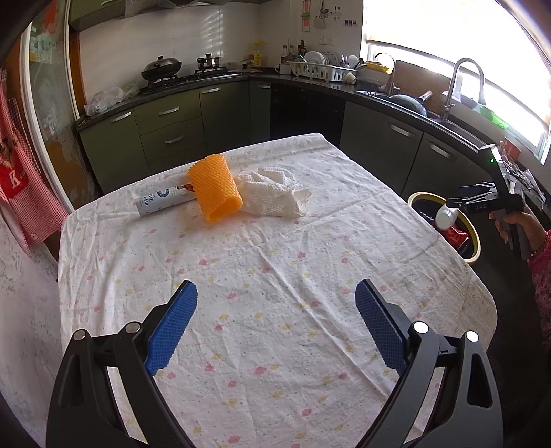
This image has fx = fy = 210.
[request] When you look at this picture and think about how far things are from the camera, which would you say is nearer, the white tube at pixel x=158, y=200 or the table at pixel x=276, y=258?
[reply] The table
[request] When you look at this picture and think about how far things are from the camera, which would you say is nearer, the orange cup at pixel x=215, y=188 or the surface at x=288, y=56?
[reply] The orange cup at pixel x=215, y=188
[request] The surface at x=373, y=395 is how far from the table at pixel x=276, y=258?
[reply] 7.5 inches
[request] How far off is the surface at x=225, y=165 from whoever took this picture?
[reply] 12.9 inches
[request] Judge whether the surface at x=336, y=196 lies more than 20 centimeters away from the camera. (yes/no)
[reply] Yes
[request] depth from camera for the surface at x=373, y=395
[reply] 5.3 inches
